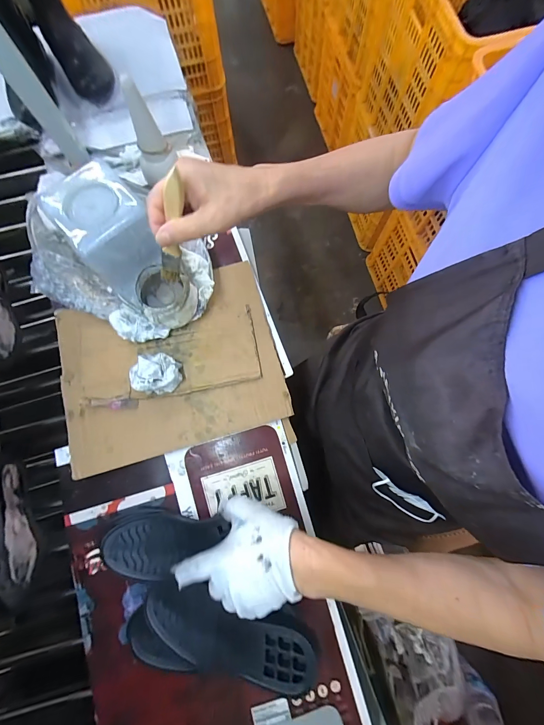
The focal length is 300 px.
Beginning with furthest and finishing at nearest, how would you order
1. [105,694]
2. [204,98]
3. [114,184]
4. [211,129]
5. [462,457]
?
[211,129] > [204,98] > [105,694] > [114,184] > [462,457]

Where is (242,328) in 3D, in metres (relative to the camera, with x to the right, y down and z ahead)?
(-0.045, -0.052, 0.451)

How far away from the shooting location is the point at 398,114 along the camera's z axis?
0.88m

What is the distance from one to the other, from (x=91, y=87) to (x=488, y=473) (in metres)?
0.79

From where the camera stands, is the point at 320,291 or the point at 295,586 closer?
the point at 295,586

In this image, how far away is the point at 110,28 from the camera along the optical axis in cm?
60.0

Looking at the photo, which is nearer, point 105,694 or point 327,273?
point 105,694

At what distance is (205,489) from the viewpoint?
1.363 ft

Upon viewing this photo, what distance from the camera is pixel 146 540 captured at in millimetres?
394

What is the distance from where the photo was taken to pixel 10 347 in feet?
1.59

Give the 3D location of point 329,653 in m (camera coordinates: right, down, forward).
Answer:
(0.076, 0.385, 0.391)

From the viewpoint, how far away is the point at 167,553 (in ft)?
1.25

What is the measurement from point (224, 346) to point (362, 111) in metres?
1.12

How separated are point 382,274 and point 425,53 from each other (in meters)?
0.67

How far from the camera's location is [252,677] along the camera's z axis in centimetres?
32.2

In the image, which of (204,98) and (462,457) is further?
(204,98)

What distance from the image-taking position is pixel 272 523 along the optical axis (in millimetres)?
313

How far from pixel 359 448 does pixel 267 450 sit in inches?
5.19

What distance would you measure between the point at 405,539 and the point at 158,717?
0.41 m

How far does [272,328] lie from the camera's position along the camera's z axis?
45.8 centimetres

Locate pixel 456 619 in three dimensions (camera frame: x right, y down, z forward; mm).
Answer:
(165, 230, 265)

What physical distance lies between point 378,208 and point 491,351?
0.856ft

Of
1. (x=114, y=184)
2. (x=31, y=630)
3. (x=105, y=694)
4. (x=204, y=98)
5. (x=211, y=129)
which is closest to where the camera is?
(x=114, y=184)
